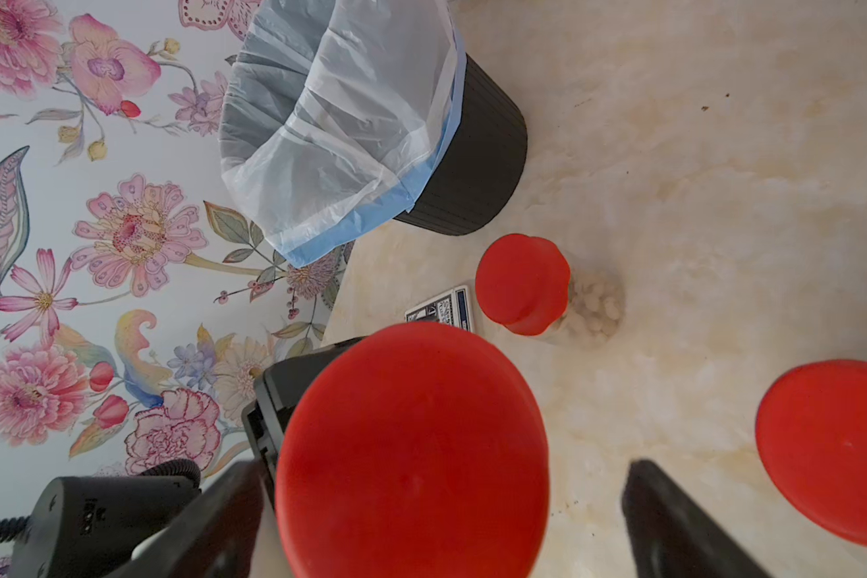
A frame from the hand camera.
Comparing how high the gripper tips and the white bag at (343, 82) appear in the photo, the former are lower.
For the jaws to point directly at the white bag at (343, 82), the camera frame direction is up.
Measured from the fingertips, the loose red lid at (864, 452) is 189 mm away.
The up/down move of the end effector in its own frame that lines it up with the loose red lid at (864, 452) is 61 mm down.
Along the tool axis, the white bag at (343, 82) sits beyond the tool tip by 274 mm.
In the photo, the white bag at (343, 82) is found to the left of the gripper.
